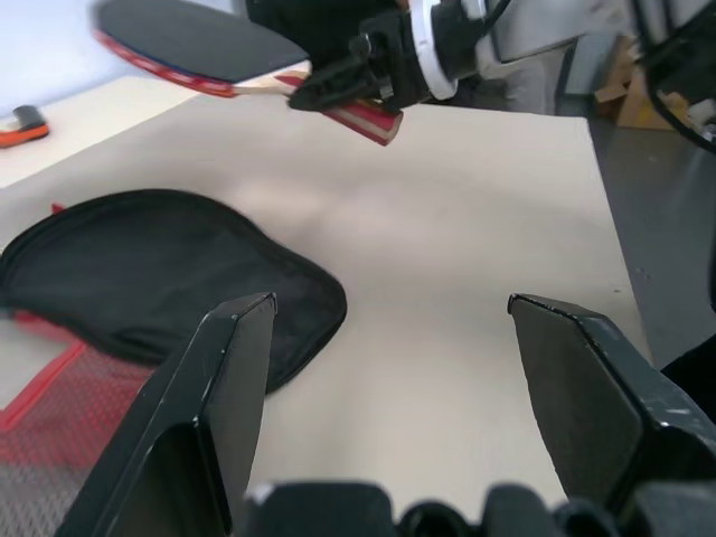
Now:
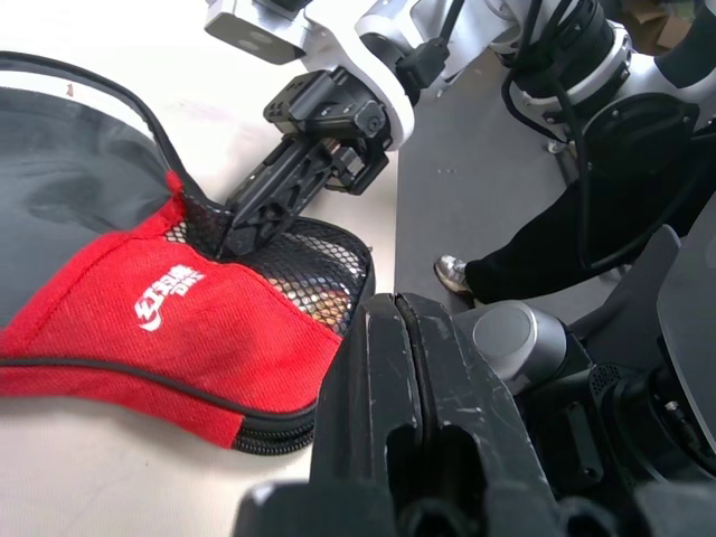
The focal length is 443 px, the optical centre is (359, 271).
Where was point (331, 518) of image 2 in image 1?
on the gripper
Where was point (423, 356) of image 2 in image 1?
on the gripper
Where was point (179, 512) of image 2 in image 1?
out of view
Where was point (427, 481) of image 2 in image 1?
on the gripper
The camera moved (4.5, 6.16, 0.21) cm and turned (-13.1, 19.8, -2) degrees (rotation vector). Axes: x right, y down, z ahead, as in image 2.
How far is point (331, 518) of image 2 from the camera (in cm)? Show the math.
In image 1: it moves with the camera, so can't triangulate
Depth by eye ≈ 4.8 cm
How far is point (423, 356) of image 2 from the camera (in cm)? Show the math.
In image 1: it moves with the camera, so can't triangulate
Depth by eye ≈ 6.9 cm
